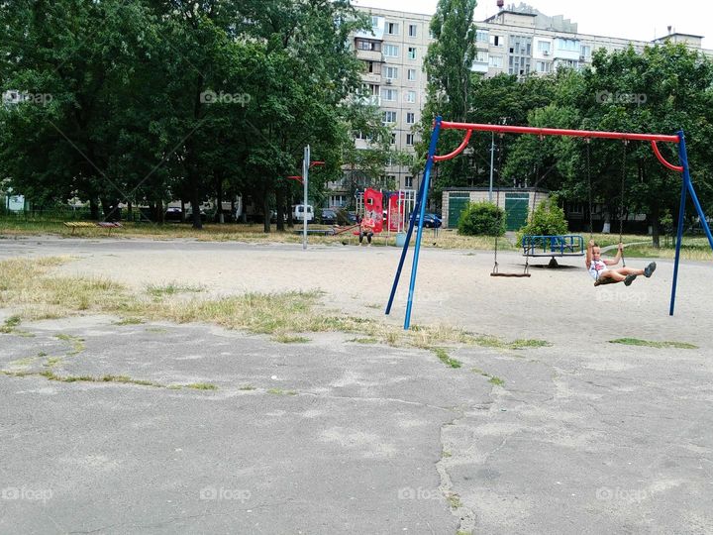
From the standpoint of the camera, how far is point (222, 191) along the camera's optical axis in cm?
5223

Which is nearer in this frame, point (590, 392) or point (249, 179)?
point (590, 392)

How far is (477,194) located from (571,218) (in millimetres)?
18258

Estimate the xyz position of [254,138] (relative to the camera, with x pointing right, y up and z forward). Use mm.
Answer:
(-5264, 6735, 37624)

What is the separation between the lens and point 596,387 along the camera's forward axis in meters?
6.92

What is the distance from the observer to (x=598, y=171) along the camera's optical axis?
32569mm

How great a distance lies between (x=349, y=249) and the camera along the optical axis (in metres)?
28.8

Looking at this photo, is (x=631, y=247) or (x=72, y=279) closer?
(x=72, y=279)

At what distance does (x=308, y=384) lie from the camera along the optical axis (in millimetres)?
6807

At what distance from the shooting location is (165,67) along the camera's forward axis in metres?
36.7

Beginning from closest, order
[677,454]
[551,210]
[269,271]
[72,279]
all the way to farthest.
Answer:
[677,454] → [72,279] → [269,271] → [551,210]

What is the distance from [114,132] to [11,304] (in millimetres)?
28750

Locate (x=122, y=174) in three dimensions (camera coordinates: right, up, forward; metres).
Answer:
(-11.99, 4.76, 37.54)

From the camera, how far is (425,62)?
2449 inches

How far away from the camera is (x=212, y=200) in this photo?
65514 millimetres

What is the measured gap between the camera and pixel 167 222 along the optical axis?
53927 mm

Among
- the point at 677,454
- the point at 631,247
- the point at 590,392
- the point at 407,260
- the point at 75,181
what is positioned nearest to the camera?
the point at 677,454

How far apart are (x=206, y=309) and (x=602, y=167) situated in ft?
85.1

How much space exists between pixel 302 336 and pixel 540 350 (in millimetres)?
3036

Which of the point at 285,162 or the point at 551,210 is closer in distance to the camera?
the point at 551,210

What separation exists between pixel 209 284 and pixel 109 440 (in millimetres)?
9676

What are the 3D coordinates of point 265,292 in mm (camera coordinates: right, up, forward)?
(-1696, -476, 13566)

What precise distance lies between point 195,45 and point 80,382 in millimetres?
32614
